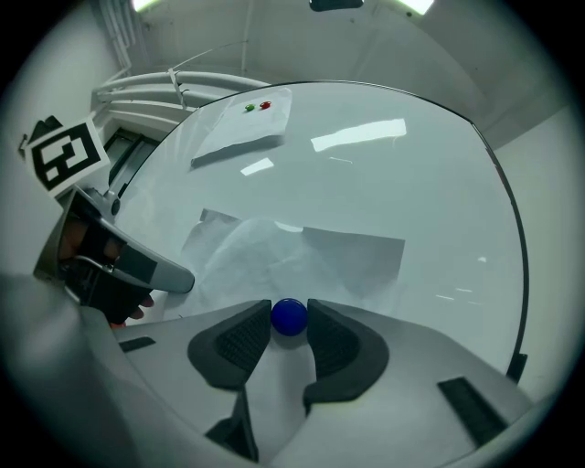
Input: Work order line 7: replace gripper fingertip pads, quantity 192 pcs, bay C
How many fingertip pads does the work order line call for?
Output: It calls for 192 pcs.
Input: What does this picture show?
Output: It shows a wide-angle view of a gripper holding a small blue ball above a white table with sheets of paper on it.
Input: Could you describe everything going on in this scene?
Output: A gripper with dark ridged fingertips holds a small blue ball over a glossy white table. Sheets of white paper lie on the table, and the farther one has a small green item and a small red item on it. On the left, a hand is partly visible by another grey device with a black-and-white square marker.
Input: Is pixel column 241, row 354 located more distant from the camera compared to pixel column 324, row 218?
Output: No.
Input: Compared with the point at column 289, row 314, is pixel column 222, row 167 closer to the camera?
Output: No.
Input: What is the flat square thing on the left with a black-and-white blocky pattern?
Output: It is a printed visual marker, like the tags cameras use for tracking.
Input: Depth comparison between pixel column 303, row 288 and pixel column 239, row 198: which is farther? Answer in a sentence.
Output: That's pixel column 239, row 198.
